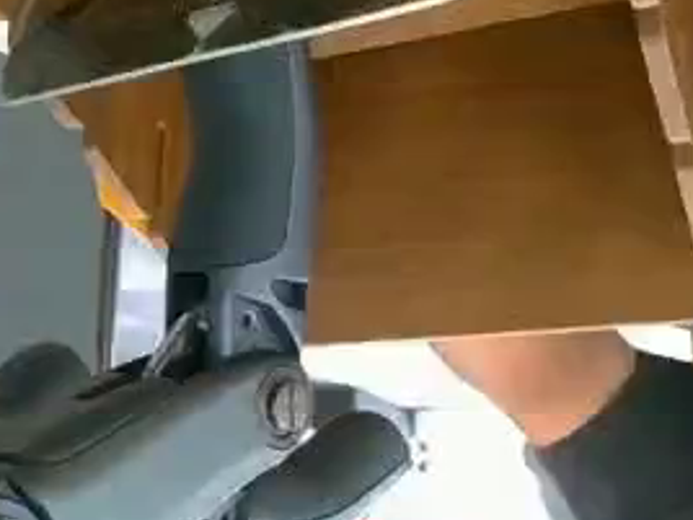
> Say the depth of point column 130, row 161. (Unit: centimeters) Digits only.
21.6
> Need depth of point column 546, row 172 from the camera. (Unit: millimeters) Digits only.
219
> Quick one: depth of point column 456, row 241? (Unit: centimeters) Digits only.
22.3
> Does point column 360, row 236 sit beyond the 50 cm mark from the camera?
no
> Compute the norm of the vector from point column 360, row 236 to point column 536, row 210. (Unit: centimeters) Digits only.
3.6
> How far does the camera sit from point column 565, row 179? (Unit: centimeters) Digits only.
21.7
